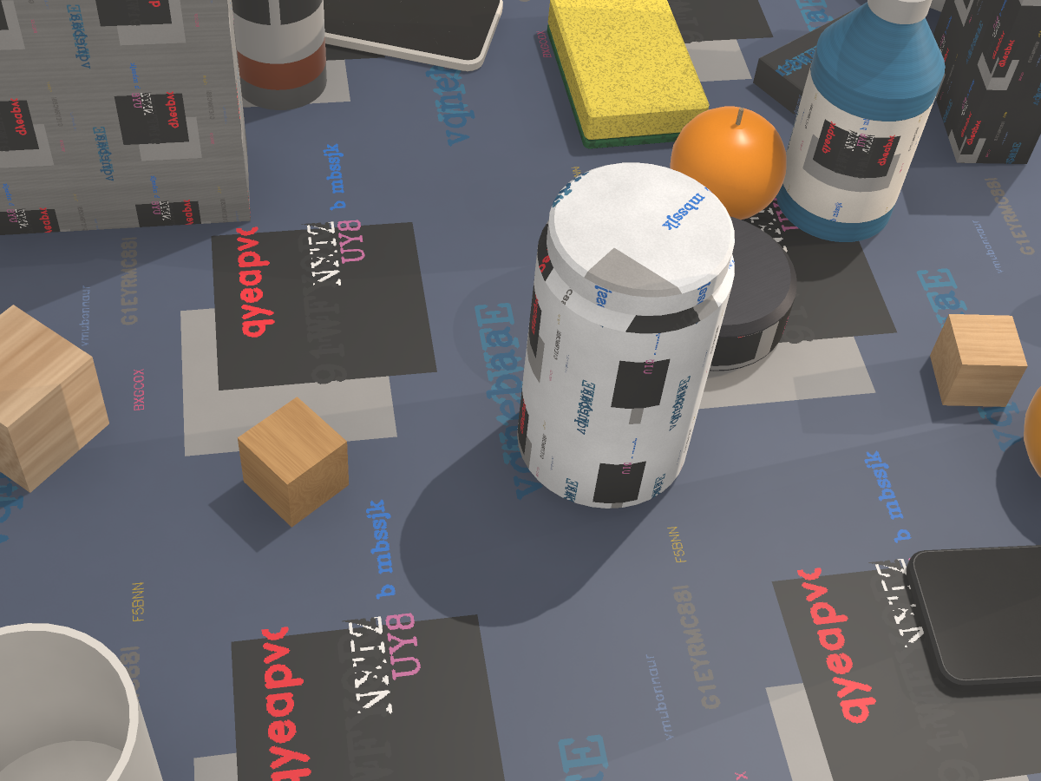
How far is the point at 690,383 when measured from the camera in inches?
24.44

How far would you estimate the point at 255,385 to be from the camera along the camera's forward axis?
714 millimetres

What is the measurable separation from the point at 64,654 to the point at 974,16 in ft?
1.966

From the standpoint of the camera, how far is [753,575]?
666 mm

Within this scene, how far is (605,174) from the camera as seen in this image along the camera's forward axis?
1.981 feet

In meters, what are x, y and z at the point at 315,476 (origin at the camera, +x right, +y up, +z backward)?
(-0.092, -0.039, -0.653)

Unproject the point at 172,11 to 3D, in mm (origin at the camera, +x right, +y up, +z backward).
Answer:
(-160, 174, -669)

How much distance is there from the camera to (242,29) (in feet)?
2.621

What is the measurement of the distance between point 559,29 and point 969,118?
242 mm

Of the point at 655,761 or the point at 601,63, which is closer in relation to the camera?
the point at 655,761

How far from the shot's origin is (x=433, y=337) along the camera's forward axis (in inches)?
29.15

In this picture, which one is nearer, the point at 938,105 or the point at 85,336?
the point at 85,336

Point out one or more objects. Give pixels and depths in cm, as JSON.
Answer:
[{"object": "block", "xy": [294, 461], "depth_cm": 64.6}]

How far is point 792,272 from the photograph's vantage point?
0.739 meters

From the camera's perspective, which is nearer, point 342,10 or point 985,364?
point 985,364

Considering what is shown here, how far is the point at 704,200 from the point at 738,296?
0.134m

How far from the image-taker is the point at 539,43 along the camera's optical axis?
891 mm

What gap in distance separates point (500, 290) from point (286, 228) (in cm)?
12.1
